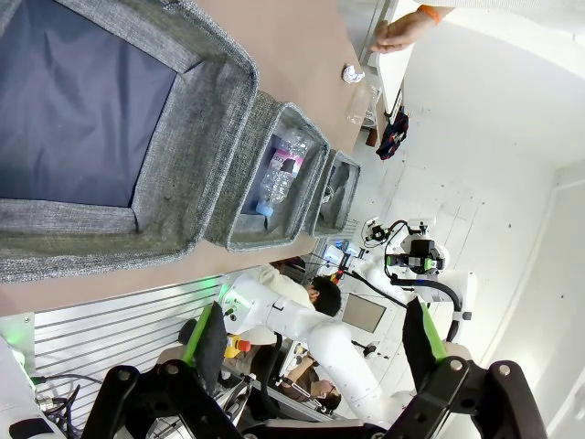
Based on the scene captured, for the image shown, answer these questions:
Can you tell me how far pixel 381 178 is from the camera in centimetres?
365.9

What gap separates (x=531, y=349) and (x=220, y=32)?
3.215 m

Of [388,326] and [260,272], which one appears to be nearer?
[260,272]

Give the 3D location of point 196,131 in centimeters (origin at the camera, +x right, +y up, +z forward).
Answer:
(-11.4, 10.7, 35.6)

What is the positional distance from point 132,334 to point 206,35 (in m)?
0.627

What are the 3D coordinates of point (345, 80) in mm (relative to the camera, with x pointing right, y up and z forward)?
(126, 365, 776)

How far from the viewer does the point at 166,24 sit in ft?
0.846

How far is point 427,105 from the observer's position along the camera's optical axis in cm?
332.8

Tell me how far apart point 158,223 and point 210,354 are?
0.281 meters

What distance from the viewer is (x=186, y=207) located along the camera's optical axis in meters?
0.359

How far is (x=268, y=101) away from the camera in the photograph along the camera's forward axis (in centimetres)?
40.8

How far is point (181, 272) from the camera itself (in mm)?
490

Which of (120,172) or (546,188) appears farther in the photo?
(546,188)

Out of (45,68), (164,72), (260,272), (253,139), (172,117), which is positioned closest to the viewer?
(45,68)

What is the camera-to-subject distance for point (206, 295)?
35.21 inches

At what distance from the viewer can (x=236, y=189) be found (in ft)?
1.371

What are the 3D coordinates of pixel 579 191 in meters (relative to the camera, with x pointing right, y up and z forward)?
(2.660, 0.311, 2.270)

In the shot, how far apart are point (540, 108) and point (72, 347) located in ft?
10.086

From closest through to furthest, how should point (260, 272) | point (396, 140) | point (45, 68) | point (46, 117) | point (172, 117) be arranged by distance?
point (45, 68)
point (46, 117)
point (172, 117)
point (260, 272)
point (396, 140)

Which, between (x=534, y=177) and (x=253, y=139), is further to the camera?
(x=534, y=177)

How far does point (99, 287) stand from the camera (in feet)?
1.108

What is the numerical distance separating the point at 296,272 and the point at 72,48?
2.179 meters

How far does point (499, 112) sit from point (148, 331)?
3.184 metres
